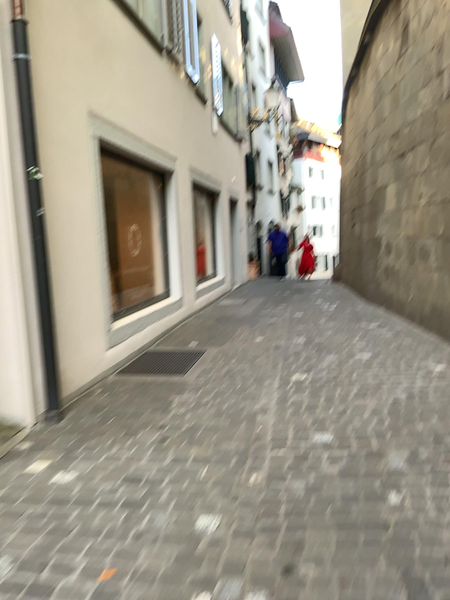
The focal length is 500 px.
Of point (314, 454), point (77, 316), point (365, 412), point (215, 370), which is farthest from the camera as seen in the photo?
point (215, 370)

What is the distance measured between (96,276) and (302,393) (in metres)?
1.94

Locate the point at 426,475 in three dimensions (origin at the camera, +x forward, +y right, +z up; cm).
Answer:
(233, 95, -85)

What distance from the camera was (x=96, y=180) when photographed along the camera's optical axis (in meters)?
4.36

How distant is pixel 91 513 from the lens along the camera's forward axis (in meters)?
2.18

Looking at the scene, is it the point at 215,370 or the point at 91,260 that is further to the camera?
the point at 215,370

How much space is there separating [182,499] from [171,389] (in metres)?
1.65

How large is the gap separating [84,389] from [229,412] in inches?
49.6

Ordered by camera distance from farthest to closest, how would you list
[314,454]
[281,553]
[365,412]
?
[365,412] > [314,454] > [281,553]

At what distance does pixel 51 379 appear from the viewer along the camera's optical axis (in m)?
3.35

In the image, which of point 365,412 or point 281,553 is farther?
point 365,412

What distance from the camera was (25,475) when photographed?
252cm

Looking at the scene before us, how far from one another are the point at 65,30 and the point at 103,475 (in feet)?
10.5

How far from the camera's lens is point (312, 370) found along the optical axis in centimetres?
421

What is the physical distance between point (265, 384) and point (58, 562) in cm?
229

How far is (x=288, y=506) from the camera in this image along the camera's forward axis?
86.3 inches

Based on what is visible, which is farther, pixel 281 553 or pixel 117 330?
pixel 117 330

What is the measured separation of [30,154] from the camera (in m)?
3.28

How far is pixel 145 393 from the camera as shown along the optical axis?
149 inches

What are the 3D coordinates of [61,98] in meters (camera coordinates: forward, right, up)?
(3.68, -1.20, 1.43)

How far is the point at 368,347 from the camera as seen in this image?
190 inches

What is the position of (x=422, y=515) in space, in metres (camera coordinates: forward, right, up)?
(2.03, 0.80, -0.90)

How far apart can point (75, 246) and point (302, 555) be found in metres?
2.85
